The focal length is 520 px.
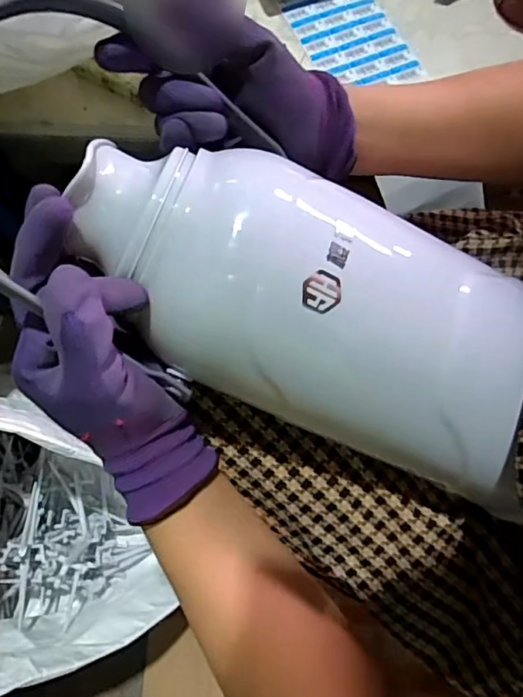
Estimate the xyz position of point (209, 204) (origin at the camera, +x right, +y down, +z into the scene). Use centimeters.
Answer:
(-2.9, -8.2, 28.8)

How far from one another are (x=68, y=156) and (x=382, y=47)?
0.383 meters

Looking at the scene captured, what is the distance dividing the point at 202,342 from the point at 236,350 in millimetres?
20

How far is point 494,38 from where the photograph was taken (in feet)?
1.839

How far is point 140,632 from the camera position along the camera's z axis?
62.9cm

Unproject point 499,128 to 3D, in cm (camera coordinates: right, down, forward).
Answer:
(17.9, -16.6, 37.7)

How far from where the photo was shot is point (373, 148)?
359 millimetres

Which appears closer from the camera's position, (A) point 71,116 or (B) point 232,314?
(B) point 232,314

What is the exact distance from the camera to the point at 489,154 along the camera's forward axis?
0.387 meters

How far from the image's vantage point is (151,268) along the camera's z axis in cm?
28.5

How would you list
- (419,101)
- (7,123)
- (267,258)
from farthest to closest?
1. (7,123)
2. (419,101)
3. (267,258)

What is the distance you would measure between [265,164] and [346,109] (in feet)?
0.267

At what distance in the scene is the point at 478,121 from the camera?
14.80 inches

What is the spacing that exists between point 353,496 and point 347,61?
0.465m

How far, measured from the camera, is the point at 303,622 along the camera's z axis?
30.9 centimetres

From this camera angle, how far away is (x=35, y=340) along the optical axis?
0.894 feet

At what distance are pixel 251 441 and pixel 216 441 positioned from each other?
0.080 ft

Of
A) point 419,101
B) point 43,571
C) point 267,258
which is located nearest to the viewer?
point 267,258

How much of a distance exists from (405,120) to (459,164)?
60 mm

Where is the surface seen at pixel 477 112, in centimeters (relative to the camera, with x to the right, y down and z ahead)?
(16.1, -17.7, 37.4)

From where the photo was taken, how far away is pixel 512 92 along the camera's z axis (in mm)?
375

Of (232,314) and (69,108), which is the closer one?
(232,314)

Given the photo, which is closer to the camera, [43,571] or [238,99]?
[238,99]
